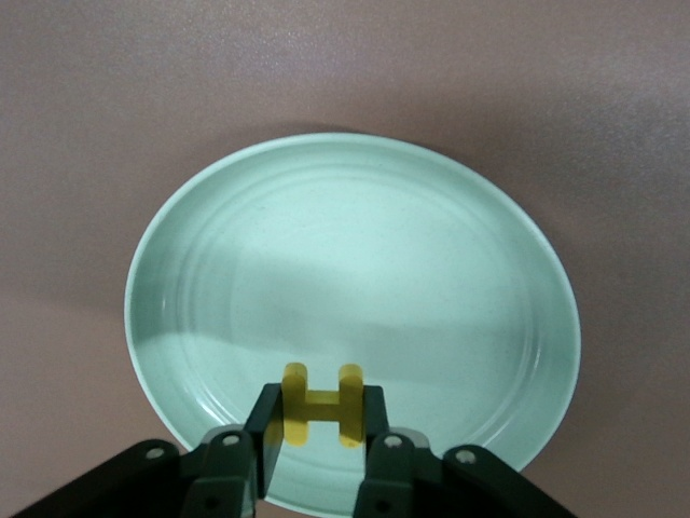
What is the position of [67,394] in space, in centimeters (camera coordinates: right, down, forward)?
(-16.8, 7.8, 24.8)

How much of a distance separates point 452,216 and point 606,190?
63 mm

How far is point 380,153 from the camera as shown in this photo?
155mm

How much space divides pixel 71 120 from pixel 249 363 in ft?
0.456

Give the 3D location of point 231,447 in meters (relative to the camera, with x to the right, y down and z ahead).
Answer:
(-0.032, 0.050, 0.114)

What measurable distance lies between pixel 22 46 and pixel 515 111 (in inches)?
7.97

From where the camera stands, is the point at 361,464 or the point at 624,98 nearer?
the point at 624,98

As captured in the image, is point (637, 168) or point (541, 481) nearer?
point (637, 168)

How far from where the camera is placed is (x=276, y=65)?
0.164 metres

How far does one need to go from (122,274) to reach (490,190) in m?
0.179

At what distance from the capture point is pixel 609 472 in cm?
22.6

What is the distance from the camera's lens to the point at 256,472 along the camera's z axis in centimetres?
11.9

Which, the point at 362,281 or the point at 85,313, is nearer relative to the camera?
the point at 362,281

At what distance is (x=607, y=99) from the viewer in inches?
6.16

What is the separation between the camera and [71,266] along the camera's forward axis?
0.211 m

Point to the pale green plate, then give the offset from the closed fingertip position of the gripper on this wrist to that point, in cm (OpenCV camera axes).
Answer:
(356, 270), offset (1.4, -5.9, 2.6)

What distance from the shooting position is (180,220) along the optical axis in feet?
0.573

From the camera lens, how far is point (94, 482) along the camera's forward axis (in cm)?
9.7
